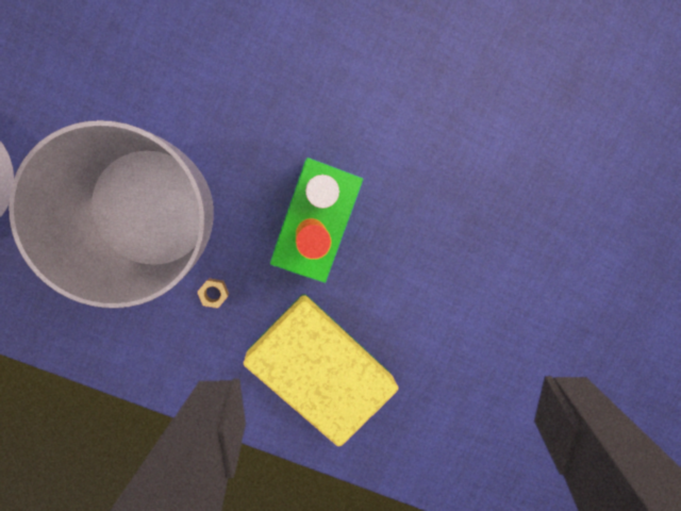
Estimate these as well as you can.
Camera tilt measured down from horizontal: 79 degrees
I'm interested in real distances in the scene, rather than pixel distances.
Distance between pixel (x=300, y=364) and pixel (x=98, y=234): 7 in
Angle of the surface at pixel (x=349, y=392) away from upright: 90 degrees
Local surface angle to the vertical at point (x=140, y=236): 90 degrees
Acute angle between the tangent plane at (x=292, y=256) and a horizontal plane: 0 degrees
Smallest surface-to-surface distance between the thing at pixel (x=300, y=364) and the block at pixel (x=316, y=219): 1 in
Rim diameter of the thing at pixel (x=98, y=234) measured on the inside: 4 in
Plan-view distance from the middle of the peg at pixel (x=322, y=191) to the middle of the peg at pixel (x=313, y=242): 1 in
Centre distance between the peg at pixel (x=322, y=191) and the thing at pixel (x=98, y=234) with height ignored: 5 in
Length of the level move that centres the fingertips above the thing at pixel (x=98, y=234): 5 in
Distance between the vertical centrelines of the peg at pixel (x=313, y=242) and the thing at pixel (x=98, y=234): 5 in
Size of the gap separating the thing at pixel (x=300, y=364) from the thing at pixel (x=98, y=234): 3 in
